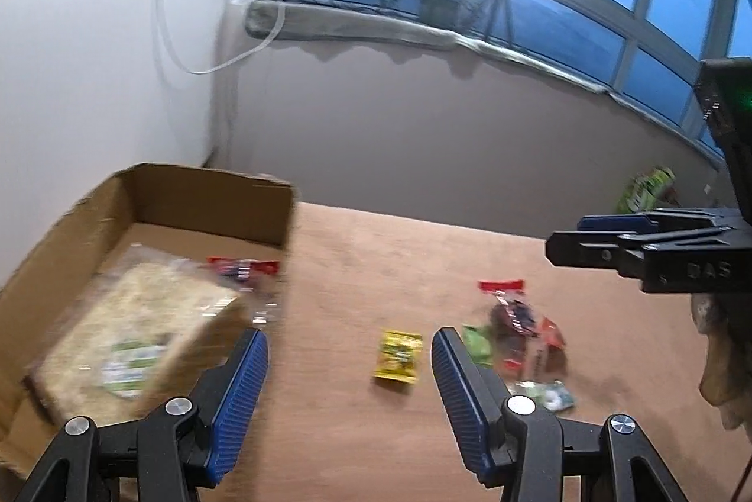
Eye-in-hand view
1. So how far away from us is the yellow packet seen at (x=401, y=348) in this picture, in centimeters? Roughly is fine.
Roughly 25 cm.
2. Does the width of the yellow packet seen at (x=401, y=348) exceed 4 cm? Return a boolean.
False
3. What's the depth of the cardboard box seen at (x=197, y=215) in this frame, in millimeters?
305 mm or so.
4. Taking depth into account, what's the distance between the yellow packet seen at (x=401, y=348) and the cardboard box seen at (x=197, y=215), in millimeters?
Just about 207 mm.
